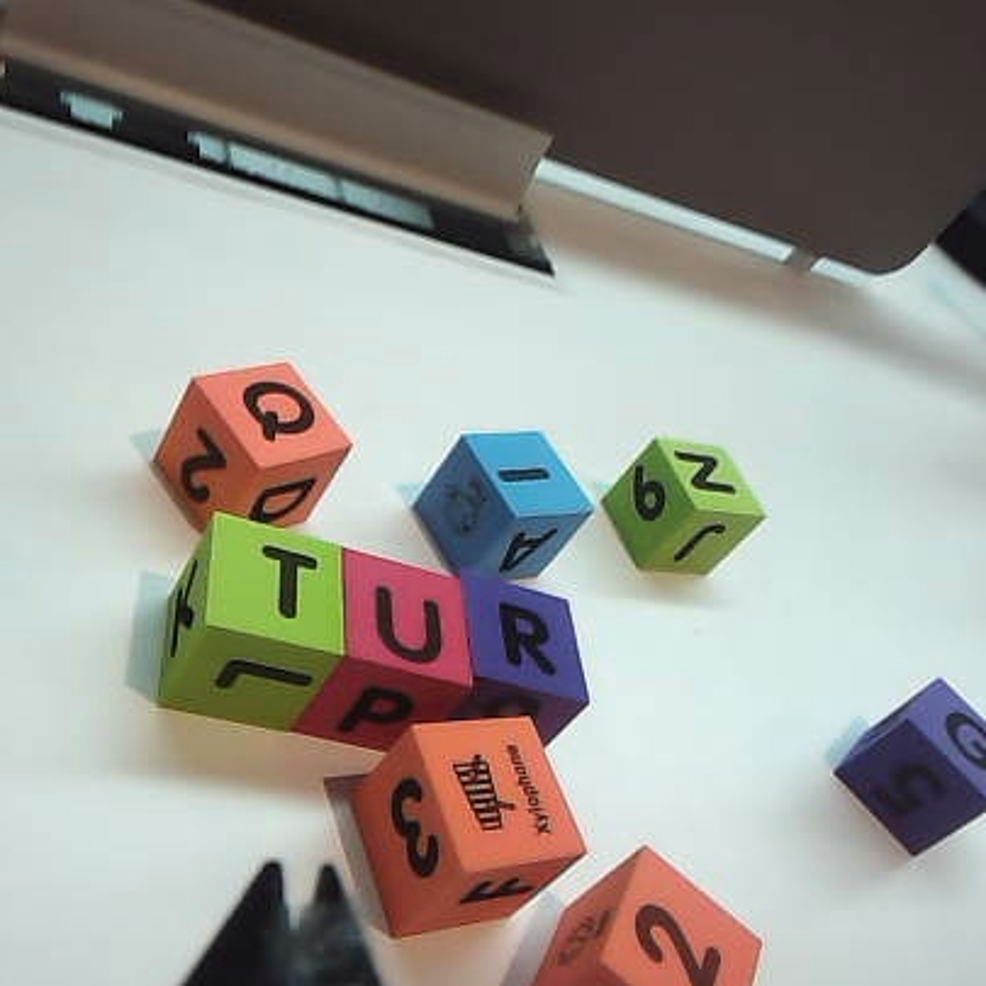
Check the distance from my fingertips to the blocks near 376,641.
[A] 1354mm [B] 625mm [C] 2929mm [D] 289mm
[D] 289mm
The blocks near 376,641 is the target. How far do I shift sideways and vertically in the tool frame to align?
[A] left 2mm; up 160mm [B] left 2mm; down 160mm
[B] left 2mm; down 160mm
